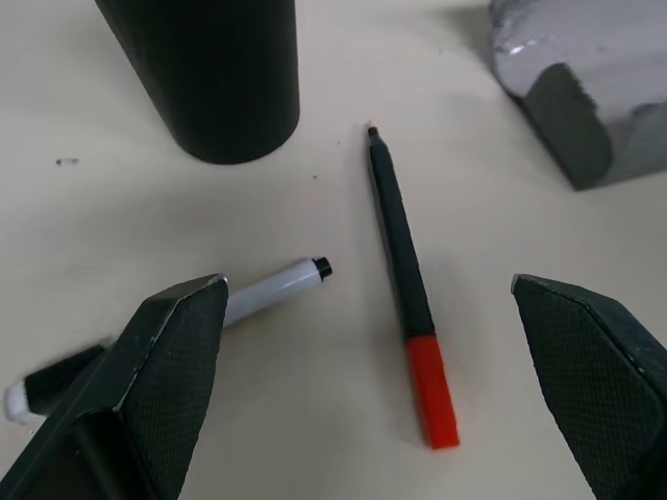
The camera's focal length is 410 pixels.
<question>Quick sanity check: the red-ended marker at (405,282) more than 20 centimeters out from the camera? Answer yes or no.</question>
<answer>no</answer>
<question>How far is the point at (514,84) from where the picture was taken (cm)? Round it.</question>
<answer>20 centimeters</answer>
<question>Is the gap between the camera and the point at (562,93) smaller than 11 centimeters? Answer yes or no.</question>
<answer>no</answer>
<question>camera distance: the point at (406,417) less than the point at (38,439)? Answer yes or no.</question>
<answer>no</answer>
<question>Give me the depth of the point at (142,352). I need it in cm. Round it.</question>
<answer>6 centimeters</answer>
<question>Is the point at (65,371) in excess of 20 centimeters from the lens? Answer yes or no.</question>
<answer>no</answer>
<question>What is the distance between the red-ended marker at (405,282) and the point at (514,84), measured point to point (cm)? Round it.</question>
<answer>13 centimeters</answer>
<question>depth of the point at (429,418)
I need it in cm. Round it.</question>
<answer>12 centimeters</answer>
